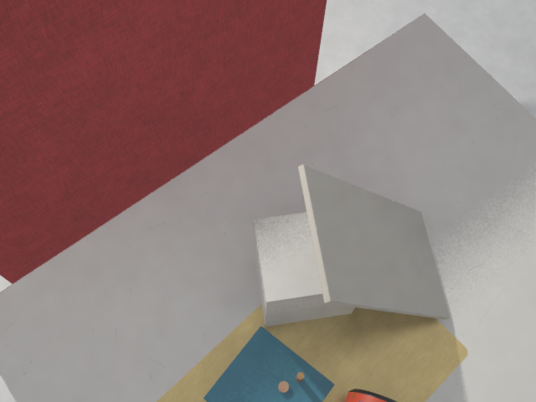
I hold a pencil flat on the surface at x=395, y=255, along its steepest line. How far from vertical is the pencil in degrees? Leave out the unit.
42
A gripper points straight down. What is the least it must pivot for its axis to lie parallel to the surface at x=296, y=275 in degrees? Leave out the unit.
90
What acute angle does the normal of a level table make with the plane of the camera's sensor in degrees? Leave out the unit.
67
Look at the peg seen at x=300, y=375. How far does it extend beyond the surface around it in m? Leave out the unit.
0.03
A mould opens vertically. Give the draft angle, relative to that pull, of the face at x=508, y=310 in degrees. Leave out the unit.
90
